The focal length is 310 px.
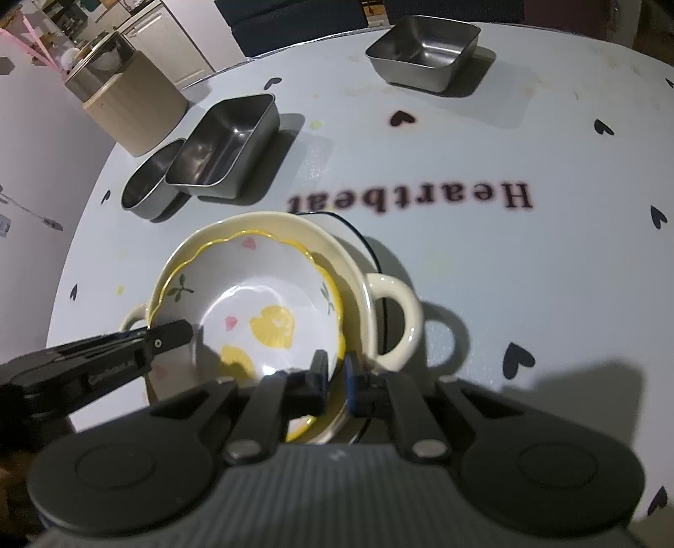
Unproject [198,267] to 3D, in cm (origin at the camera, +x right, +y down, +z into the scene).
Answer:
(-9.3, -1.3, 18.7)

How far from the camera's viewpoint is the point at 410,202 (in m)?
0.238

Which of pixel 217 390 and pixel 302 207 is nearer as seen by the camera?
pixel 217 390

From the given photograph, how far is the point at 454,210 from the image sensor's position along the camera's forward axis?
0.226 meters

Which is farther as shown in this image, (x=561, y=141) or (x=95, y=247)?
(x=95, y=247)

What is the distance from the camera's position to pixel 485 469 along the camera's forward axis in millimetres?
47

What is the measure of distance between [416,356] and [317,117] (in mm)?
267

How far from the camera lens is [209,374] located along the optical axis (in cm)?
18.6

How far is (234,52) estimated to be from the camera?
1585mm

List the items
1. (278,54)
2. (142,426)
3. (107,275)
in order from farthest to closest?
1. (278,54)
2. (107,275)
3. (142,426)

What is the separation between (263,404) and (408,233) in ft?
0.608

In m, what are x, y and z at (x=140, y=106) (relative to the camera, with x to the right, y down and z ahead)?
(-0.303, -0.273, 0.337)

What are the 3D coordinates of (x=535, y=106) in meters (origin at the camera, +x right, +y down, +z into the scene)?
(0.203, -0.190, 0.240)

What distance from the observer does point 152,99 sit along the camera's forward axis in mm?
345

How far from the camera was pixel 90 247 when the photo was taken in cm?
37.5

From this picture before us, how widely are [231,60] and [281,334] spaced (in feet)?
7.583

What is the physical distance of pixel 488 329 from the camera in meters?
0.189

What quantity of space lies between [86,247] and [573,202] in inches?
25.08

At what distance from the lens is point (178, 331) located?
17.8cm

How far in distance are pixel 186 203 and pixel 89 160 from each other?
2.667 ft

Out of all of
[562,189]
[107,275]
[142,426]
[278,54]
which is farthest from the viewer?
[278,54]

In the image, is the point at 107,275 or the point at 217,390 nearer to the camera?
the point at 217,390

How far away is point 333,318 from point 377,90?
27.9 centimetres
